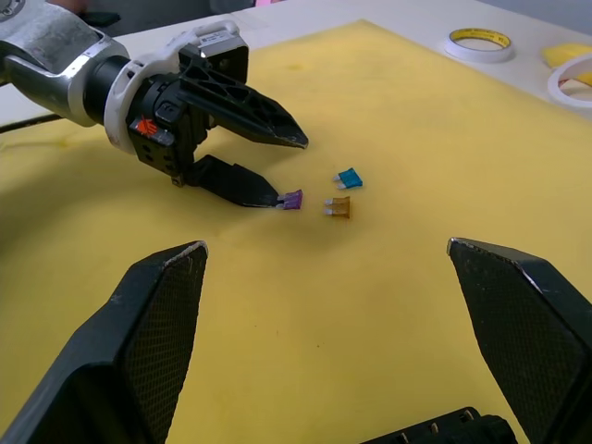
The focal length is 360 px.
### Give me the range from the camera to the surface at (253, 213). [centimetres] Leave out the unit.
26.4

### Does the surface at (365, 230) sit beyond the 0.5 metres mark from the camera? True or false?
false

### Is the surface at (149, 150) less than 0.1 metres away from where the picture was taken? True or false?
false

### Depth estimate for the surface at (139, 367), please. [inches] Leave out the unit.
2.4

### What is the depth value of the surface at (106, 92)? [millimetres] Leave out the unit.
232

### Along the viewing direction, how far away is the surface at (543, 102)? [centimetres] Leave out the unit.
37.4

